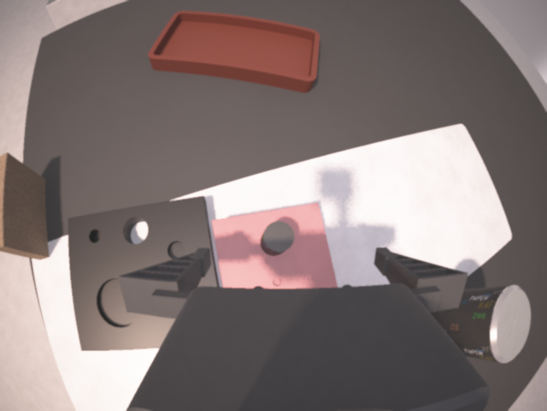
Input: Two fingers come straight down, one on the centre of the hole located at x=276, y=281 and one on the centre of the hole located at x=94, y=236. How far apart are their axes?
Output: Approx. 17.7 cm.
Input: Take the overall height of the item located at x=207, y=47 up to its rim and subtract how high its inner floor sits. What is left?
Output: Approx. 1.6 cm.
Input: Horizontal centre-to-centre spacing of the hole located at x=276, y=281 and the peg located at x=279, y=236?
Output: Approx. 3.3 cm.
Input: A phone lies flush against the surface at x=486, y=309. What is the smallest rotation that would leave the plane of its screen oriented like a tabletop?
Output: Approx. 90°.
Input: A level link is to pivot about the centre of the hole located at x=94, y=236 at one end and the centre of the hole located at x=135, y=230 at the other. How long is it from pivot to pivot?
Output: Approx. 4.5 cm.
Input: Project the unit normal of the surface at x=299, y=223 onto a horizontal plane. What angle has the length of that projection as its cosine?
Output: Approx. 90°.
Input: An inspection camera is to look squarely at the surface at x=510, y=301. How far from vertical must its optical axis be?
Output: Approx. 0°.
